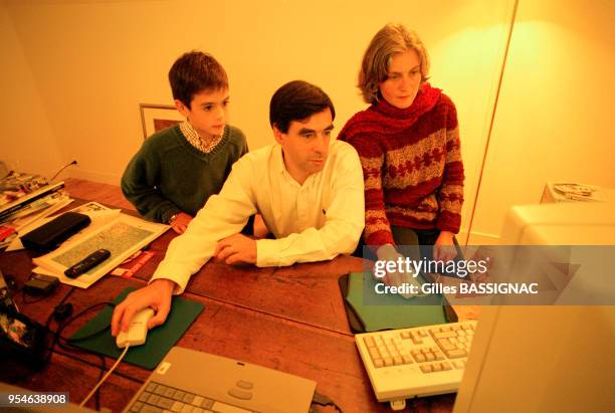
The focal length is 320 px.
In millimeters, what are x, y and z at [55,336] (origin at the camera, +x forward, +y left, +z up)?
(696, 540, -278)

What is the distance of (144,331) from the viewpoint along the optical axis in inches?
27.4

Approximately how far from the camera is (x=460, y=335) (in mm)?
656

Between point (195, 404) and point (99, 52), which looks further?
point (99, 52)

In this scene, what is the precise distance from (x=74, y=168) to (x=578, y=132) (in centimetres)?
449

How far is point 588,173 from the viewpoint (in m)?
2.14

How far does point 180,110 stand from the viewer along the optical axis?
150 centimetres

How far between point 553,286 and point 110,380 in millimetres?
719

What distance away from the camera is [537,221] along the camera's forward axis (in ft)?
0.93

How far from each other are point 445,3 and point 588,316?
2292mm

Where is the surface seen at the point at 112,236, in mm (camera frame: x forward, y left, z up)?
(1052, 634, -98)

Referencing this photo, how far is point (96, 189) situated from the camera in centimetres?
334

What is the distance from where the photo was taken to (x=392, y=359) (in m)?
0.61

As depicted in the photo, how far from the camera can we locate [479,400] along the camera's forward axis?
0.35 m

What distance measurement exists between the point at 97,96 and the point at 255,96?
166 centimetres

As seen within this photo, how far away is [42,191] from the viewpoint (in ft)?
3.90

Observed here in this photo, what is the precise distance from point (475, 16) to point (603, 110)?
98 cm

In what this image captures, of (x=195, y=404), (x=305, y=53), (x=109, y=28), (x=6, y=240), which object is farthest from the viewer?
(x=109, y=28)

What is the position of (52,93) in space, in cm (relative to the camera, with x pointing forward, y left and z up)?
(325, 255, 113)

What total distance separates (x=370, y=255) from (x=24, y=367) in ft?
3.10

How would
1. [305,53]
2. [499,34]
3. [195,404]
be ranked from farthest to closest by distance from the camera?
[305,53] > [499,34] > [195,404]

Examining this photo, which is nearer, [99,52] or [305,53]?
[305,53]

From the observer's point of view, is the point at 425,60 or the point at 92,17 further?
the point at 92,17
